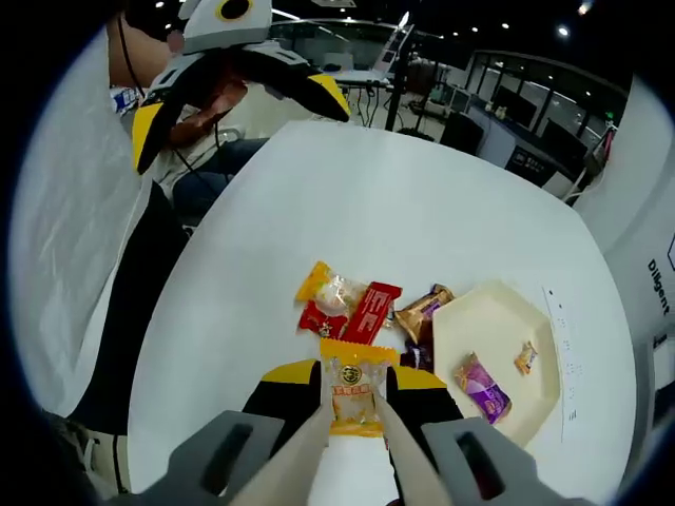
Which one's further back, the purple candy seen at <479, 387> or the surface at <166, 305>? The surface at <166, 305> is deeper.
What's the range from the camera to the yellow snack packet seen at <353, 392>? Close to 11.3 centimetres.
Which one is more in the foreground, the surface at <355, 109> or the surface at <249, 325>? It's the surface at <249, 325>.
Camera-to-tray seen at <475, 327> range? Close to 22.5 centimetres.
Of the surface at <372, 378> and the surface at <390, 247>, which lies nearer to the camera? Pretty sure it's the surface at <372, 378>.
